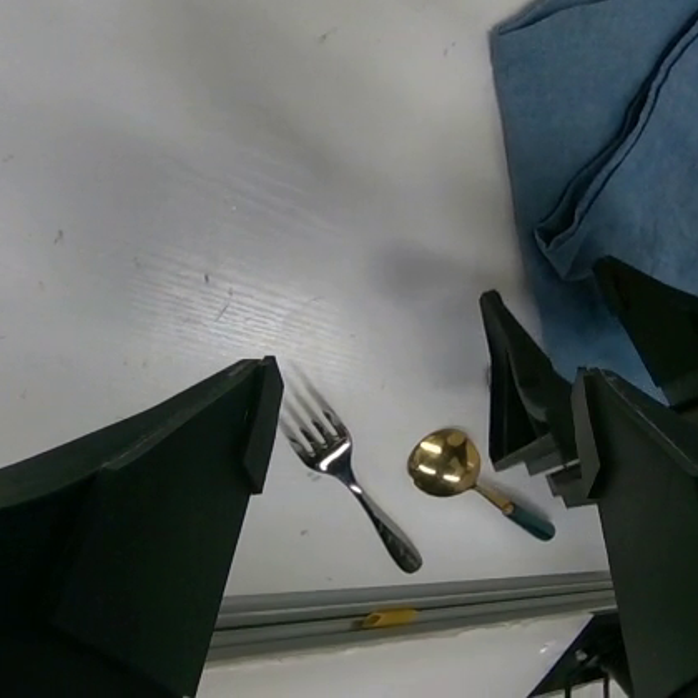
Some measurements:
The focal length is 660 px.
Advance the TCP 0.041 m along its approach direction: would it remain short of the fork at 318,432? Yep.
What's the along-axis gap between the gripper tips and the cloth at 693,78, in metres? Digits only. 0.208
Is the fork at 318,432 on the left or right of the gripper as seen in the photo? left
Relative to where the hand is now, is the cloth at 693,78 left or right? right
